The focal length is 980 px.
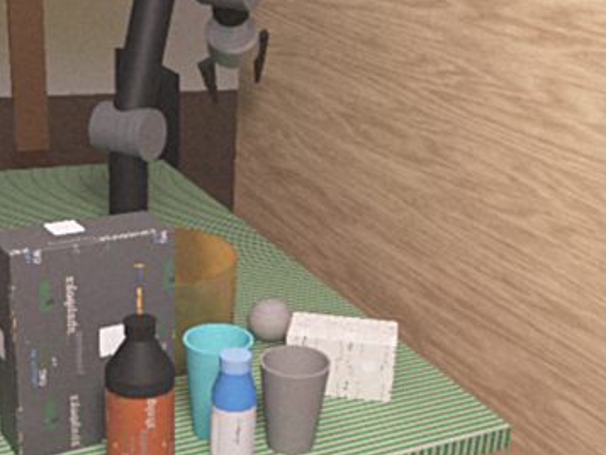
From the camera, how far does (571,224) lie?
1172 millimetres

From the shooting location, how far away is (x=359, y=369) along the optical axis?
1.078 metres

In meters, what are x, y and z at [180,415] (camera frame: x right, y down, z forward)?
(-0.130, 0.200, 1.036)

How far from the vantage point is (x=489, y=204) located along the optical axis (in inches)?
51.52

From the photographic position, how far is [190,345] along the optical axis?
99.1 cm

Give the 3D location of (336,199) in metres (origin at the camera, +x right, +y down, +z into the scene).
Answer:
(0.059, -0.048, 1.681)

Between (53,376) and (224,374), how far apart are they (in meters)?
0.163

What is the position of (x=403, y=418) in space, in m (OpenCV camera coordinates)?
(0.110, 0.209, 1.055)

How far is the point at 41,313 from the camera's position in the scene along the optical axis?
895 millimetres

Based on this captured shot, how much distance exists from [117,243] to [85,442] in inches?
8.16

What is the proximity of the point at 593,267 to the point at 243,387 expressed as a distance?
18.84 inches

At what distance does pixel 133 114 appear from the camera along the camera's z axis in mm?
1360

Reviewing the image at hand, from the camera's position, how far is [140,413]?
2.885 feet

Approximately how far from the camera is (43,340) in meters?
0.905

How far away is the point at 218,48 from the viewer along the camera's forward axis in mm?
1499
